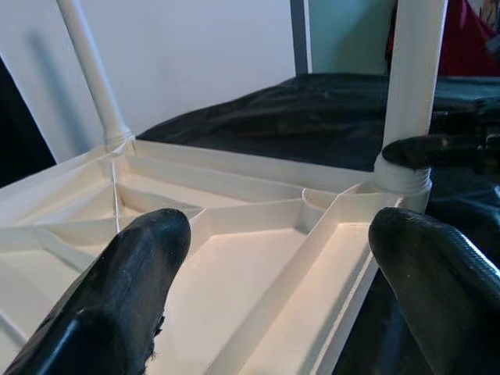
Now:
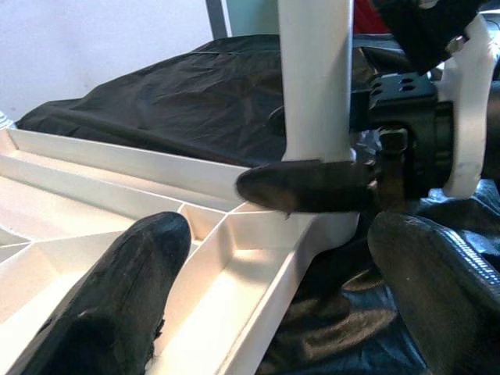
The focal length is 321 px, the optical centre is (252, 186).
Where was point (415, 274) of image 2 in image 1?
on the gripper
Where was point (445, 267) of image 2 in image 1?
on the gripper
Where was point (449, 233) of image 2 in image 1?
on the gripper
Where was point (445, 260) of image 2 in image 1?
on the gripper
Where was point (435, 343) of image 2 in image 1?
on the gripper
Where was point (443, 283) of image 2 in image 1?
on the gripper
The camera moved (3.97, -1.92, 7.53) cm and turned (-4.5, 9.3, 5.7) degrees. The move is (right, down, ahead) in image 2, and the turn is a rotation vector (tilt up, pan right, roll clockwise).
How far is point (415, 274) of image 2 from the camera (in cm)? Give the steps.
Same point in image 1: it moves with the camera, so can't triangulate
Depth ≈ 7.9 cm
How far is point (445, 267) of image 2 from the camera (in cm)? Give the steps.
Same point in image 1: it moves with the camera, so can't triangulate
Depth ≈ 6.8 cm
